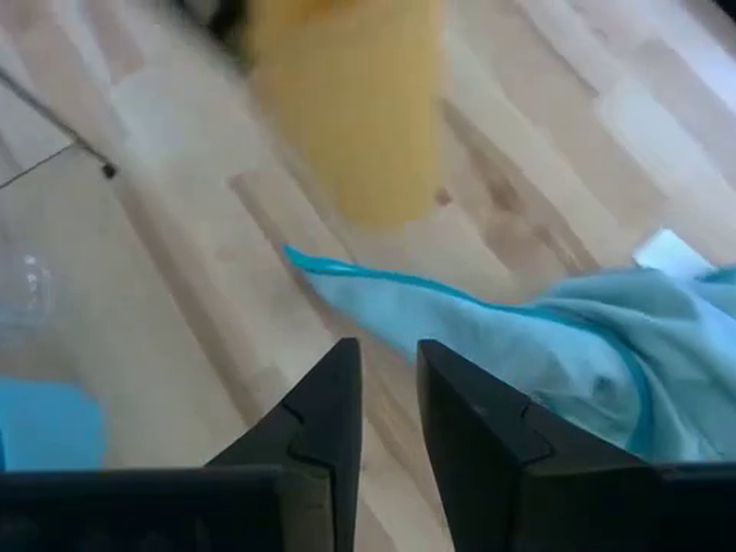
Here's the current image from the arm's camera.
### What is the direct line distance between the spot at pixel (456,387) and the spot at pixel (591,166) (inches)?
14.0 inches

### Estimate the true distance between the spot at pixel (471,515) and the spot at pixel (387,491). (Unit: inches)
11.3 inches

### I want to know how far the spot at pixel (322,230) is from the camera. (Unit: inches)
14.9 inches

